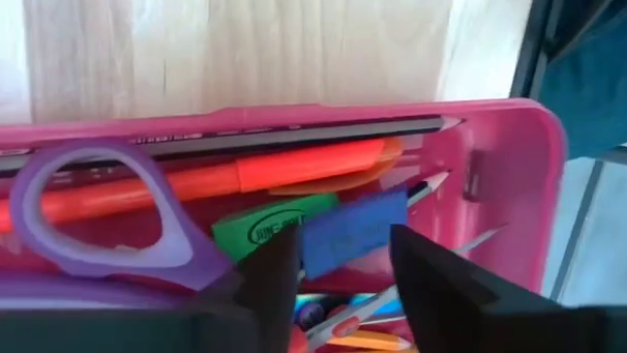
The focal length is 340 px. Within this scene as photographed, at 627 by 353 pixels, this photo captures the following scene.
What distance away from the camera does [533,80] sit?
0.163 meters

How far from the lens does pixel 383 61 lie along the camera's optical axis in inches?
5.18

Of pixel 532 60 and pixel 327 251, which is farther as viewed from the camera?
pixel 532 60

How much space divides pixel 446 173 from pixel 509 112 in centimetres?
3.7

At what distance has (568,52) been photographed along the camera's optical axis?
0.533ft

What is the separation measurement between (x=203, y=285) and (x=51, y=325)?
6.5cm

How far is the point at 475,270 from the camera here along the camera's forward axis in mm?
72

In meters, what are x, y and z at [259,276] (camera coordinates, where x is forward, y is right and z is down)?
(0.070, -0.011, 0.021)

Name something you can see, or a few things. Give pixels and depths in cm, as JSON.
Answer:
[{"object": "pink case", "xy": [500, 148], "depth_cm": 14.3}]

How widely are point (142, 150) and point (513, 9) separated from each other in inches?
6.39

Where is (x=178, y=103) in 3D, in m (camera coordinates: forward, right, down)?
(0.109, -0.044, -0.024)

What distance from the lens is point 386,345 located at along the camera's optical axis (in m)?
0.156

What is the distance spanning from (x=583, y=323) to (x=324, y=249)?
0.276ft

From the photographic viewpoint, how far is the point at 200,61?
10.8 centimetres

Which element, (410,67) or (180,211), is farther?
(410,67)

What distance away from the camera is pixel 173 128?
0.098m

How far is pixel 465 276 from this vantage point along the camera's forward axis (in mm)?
69

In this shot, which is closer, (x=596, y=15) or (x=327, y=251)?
(x=327, y=251)
